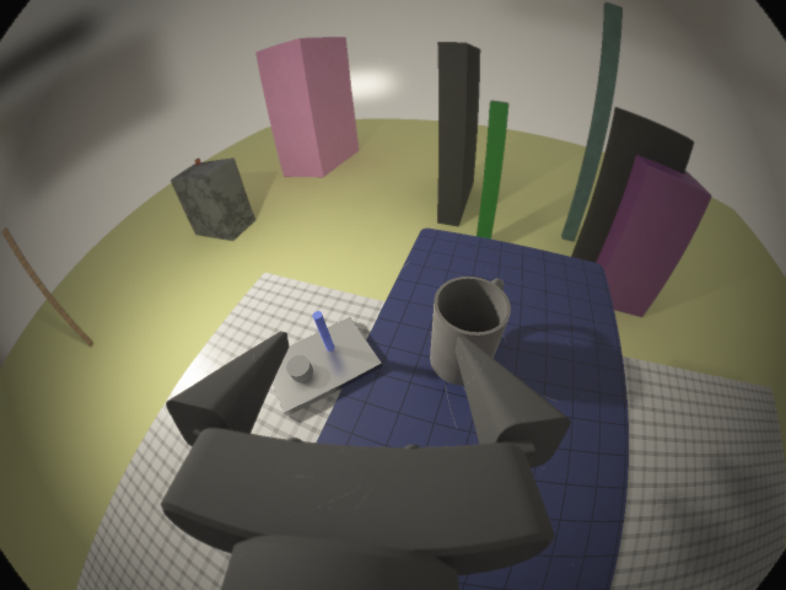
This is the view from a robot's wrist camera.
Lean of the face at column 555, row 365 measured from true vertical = 90°
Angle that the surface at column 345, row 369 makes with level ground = 0°
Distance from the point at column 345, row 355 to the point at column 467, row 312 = 5 inches
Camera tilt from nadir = 44°
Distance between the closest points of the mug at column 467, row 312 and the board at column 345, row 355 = 2 inches
